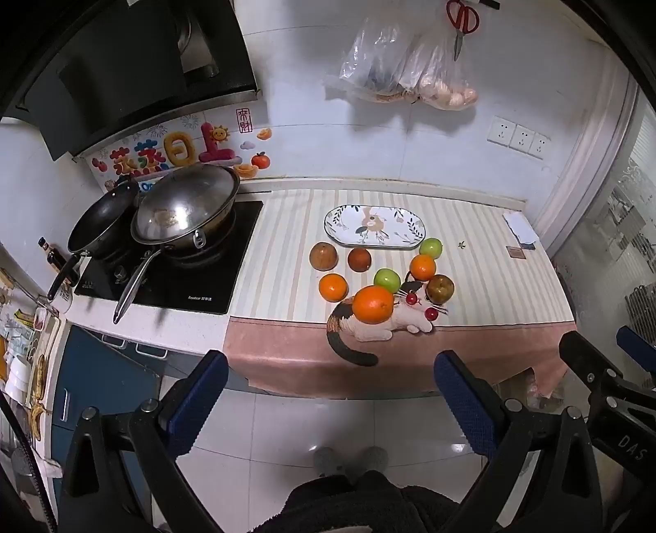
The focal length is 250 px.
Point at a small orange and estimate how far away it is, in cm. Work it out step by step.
Position in the image: (333, 287)
Edges: (318, 287), (347, 287)
Apparent size = 347 − 318 = 29 px
Actual size ≈ 6.1 cm
Distance = focal length × actual size ÷ apparent size = 250 × 6.1 ÷ 29 = 52.6 cm
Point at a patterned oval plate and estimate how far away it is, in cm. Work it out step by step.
Position in the image: (370, 226)
Edges: (324, 223), (425, 229)
Apparent size = √((425 − 324)² + (229 − 223)²) = 101 px
Actual size ≈ 27.7 cm
Distance = focal length × actual size ÷ apparent size = 250 × 27.7 ÷ 101 = 68.6 cm
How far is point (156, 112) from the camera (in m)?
0.45
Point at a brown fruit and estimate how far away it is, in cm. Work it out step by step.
Position in the image: (322, 254)
Edges: (309, 256), (338, 256)
Apparent size = 338 − 309 = 29 px
Actual size ≈ 6.6 cm
Distance = focal length × actual size ÷ apparent size = 250 × 6.6 ÷ 29 = 56.9 cm
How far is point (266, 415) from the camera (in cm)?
106.1
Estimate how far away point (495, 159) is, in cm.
62.6
